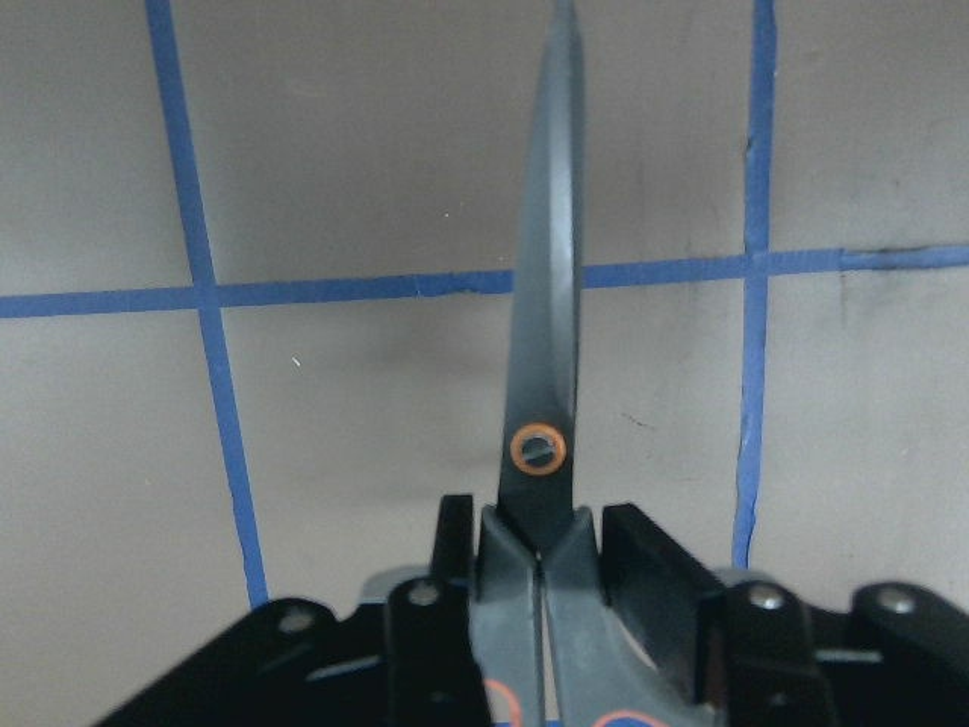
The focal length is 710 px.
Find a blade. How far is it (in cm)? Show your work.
Location: (533, 496)
Edges: (515, 274), (580, 276)
Size in pixels = sqrt((580 - 515)^2 + (276 - 274)^2) = 65 px
Physical size ≈ 1.2 cm
Distance from the camera = focal length * physical size / size in pixels = 710 * 1.2 / 65 = 13.1 cm
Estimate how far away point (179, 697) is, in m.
0.09
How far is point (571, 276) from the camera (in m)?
0.13
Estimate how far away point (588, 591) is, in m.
0.13
